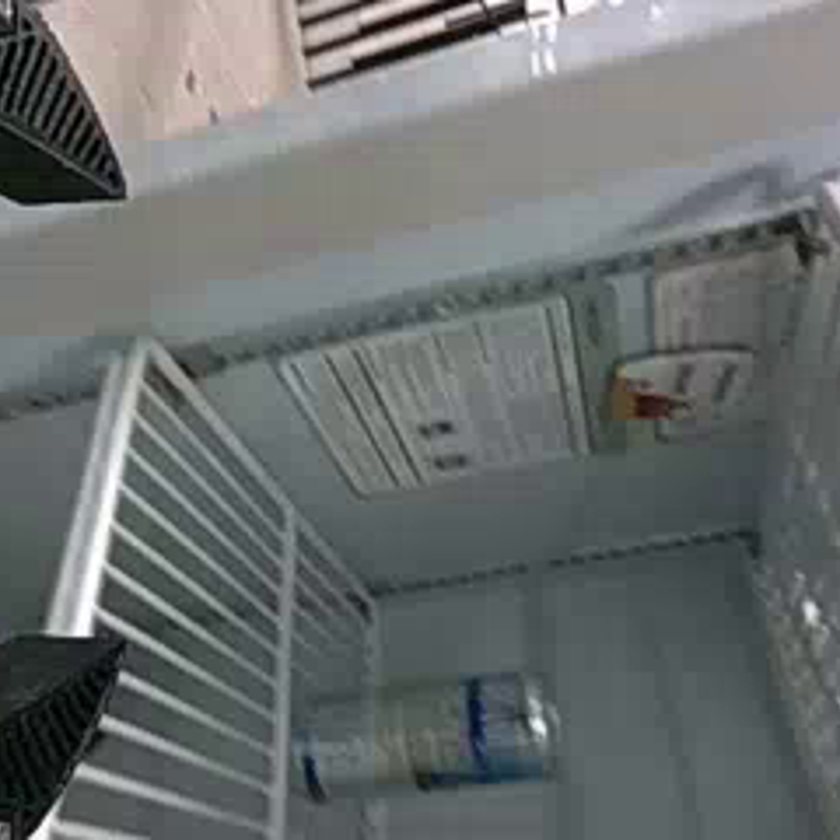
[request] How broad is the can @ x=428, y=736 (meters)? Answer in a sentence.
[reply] The can @ x=428, y=736 measures 0.048 meters across.
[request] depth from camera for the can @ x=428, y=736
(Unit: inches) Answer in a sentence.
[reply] From the lens, the can @ x=428, y=736 is about 14.3 inches away.
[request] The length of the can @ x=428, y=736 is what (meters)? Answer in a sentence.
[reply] Taking its longest dimension, the can @ x=428, y=736 measures about 0.130 meters.
